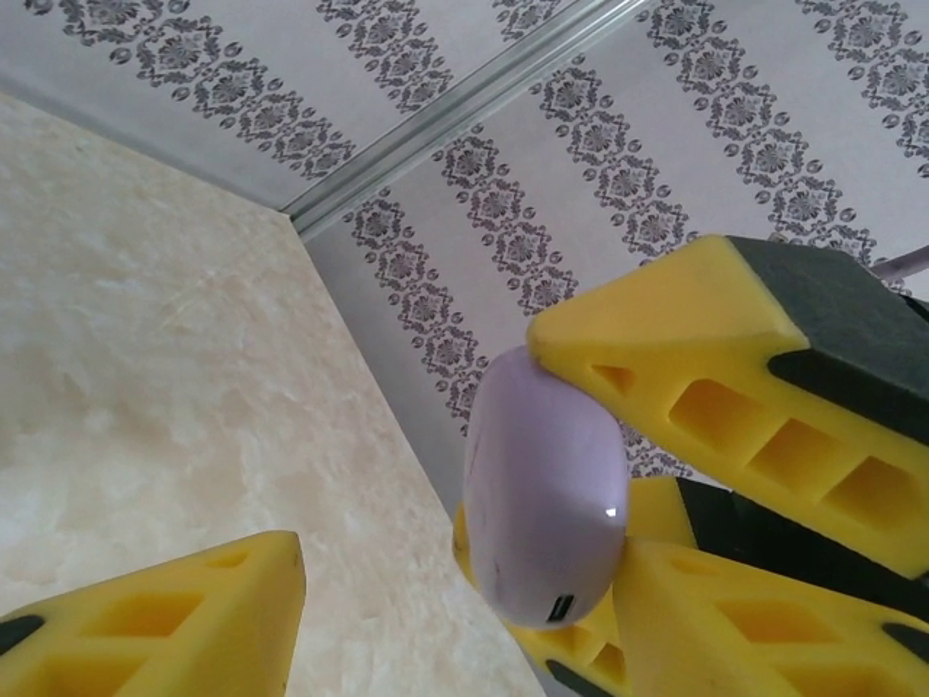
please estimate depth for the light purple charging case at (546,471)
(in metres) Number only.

0.084

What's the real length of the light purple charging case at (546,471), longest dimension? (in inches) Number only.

1.6

